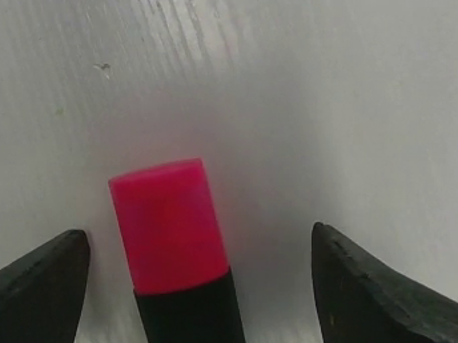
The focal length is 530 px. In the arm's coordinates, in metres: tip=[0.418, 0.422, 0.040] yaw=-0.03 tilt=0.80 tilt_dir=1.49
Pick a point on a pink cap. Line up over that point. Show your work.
Pink cap: pixel (163, 202)
Going straight down, the gripper lands at: (198, 237)
Offset right in the image: about -0.009 m
Offset up in the image: about 0.011 m
Image right, in the arm's axes = (cos(yaw), sin(yaw)) = (cos(-0.03), sin(-0.03)) = (1.000, -0.030)
Image up, in the arm's axes = (-sin(yaw), cos(yaw)) = (0.030, 1.000)
Move = offset right * image right + offset up * image up = -0.009 * (1.000, -0.030) + 0.011 * (0.030, 1.000) = (-0.009, 0.011) m
Target = tip + move = (0.418, 0.422) + (-0.009, 0.011) = (0.409, 0.433) m
Length of the move = sqrt((-0.009)^2 + 0.011^2) = 0.014 m
Lined up already (within 0.02 m)? 0.014 < 0.02, so yes
